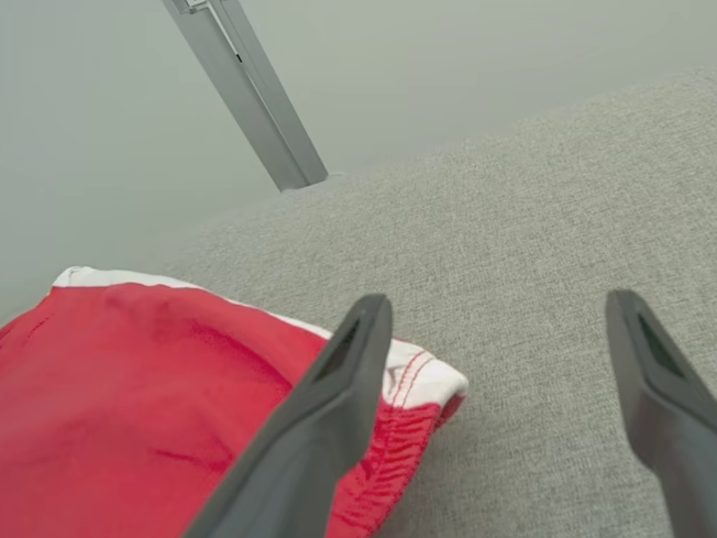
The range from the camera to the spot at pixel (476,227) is 0.262 m.
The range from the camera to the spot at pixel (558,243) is 0.227 m.
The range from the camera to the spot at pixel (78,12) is 0.652 m.
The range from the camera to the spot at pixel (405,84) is 0.646 m.
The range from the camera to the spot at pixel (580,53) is 0.593 m.
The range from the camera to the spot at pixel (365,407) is 0.089 m.
